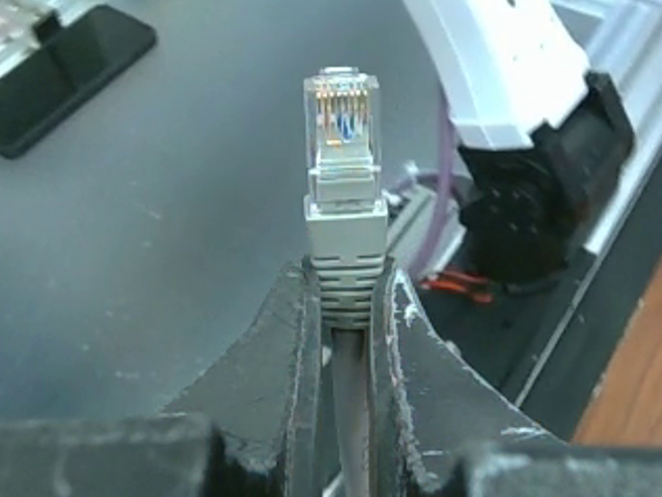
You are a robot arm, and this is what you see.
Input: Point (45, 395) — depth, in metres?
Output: 0.528 metres.
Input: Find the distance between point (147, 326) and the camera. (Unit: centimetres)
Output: 54.8 centimetres.
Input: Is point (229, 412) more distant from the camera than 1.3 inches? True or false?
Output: True.
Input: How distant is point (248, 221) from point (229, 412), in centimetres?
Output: 50.8 centimetres.
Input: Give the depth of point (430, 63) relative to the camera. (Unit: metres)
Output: 0.663 metres.
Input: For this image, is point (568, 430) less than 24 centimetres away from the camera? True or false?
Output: False.
